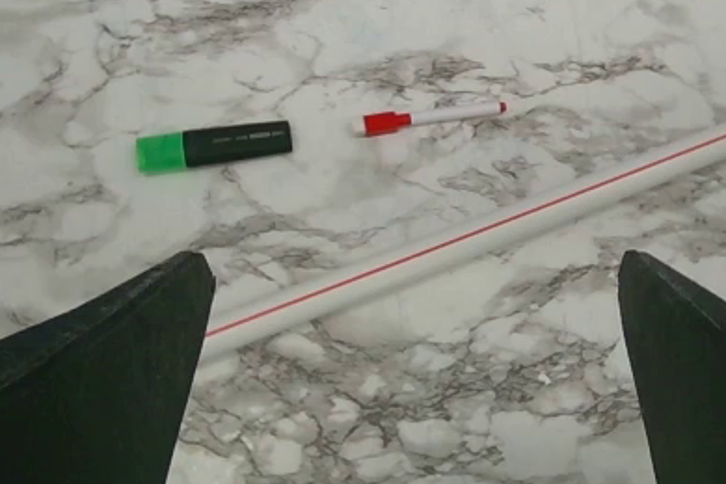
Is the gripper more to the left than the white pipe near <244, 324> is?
No
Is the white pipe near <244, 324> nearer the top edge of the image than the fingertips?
No
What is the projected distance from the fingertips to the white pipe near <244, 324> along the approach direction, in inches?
5.8 in
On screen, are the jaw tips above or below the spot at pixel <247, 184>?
Below
